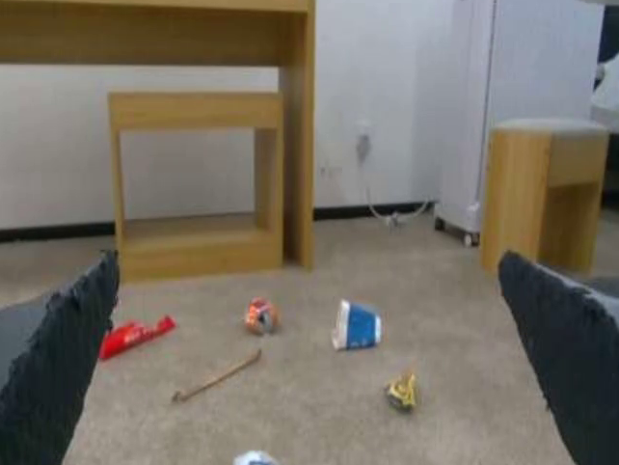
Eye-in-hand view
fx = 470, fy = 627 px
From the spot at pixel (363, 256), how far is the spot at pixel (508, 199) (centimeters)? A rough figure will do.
Just about 54 centimeters.
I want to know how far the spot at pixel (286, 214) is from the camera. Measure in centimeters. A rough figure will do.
Somewhere near 182 centimeters.
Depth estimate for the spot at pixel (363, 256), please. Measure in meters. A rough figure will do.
Roughly 1.87 meters.
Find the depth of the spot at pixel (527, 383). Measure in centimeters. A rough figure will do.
About 108 centimeters from the camera.
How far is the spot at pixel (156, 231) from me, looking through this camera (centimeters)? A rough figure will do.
The camera is 174 centimeters from the spot at pixel (156, 231).
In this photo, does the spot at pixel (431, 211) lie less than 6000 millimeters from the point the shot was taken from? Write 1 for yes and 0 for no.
1
